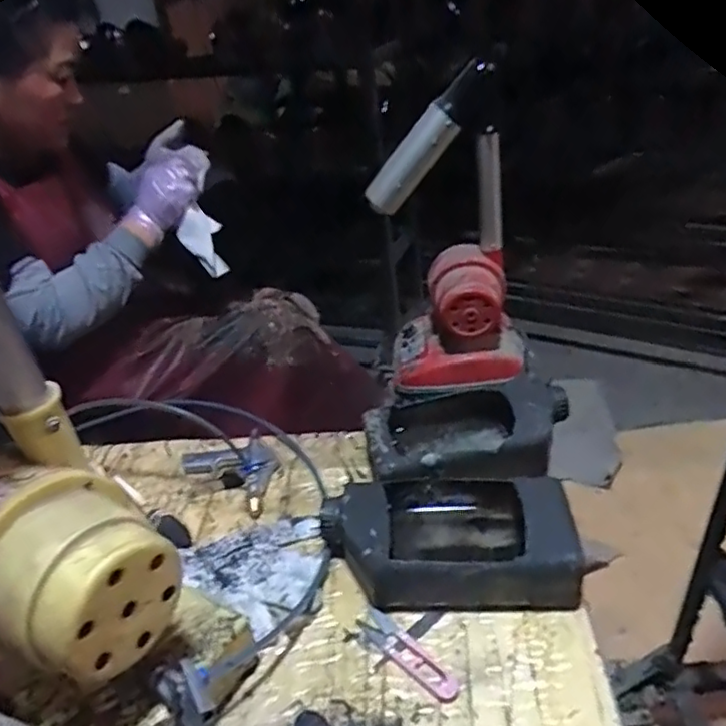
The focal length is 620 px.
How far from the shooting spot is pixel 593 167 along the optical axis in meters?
1.668

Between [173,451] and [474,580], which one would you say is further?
[173,451]

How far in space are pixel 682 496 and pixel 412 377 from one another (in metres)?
0.635

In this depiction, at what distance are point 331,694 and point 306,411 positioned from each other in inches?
27.36

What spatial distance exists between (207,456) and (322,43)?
101.0 cm

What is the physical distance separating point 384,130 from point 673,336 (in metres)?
0.891

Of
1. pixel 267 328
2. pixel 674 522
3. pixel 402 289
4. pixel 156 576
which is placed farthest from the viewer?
pixel 402 289

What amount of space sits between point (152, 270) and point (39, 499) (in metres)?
0.695

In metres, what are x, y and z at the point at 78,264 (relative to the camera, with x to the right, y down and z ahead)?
(-0.427, -0.147, 0.935)

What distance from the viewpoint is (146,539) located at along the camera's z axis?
390 mm

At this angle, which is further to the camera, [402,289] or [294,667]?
[402,289]

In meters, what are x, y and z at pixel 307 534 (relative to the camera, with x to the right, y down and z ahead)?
(-0.055, 0.170, 0.617)

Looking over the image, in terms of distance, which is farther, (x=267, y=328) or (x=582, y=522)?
(x=582, y=522)

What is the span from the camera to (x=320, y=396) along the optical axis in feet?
3.767

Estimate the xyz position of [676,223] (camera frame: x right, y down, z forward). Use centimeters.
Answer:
(90.2, -40.0, 180.5)

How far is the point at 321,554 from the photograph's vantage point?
0.586 metres

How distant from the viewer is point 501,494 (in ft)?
1.969

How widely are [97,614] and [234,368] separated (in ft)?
2.367

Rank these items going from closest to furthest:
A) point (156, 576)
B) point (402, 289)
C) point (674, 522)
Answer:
point (156, 576) → point (674, 522) → point (402, 289)

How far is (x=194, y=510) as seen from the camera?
671mm

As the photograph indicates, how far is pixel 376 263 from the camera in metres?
1.547

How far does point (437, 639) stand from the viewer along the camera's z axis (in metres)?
0.517

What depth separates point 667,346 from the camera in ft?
5.204
